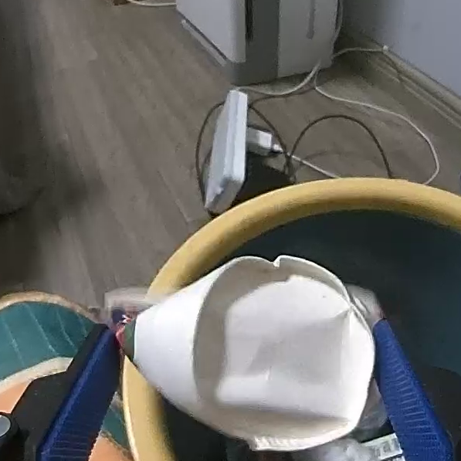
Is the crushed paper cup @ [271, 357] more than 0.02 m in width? Yep.
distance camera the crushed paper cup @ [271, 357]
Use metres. 0.107 m.
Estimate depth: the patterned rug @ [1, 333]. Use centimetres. 24.4 cm.
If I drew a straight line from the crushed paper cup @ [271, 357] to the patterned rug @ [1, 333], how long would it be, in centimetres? 20.7 cm.
